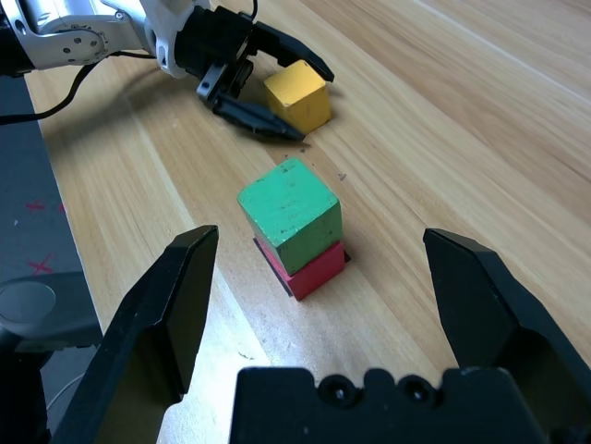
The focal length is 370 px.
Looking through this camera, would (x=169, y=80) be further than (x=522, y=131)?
Yes

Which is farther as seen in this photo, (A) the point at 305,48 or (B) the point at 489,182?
(A) the point at 305,48

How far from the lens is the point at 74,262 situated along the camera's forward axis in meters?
1.244

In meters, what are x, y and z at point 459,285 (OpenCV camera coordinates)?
(0.049, 0.019, 0.105)

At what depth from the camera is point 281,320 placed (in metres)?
0.236

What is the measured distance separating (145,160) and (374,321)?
0.239 m

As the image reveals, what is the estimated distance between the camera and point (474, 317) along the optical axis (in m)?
0.096

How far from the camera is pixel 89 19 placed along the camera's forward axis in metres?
0.281

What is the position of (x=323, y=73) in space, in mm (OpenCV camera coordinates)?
(29, -126, 313)

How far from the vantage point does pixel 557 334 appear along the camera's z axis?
7.7 centimetres

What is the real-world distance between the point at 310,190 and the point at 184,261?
0.336 ft

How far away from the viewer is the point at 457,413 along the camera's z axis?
0.056 metres

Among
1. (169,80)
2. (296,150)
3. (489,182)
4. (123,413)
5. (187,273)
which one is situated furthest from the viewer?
(169,80)

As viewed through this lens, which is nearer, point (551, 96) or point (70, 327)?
point (551, 96)

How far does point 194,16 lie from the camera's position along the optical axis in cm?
28.8

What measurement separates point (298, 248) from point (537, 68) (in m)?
0.279

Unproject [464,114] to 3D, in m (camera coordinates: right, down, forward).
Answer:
(0.144, -0.087, 0.298)

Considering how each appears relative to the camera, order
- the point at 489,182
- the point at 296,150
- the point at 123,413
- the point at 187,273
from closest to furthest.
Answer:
the point at 123,413 → the point at 187,273 → the point at 489,182 → the point at 296,150

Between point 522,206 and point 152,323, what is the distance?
25.3cm

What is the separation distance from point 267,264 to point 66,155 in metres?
0.233

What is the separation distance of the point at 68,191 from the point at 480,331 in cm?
34.0

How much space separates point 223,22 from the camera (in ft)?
0.948

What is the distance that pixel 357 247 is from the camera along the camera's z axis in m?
0.254
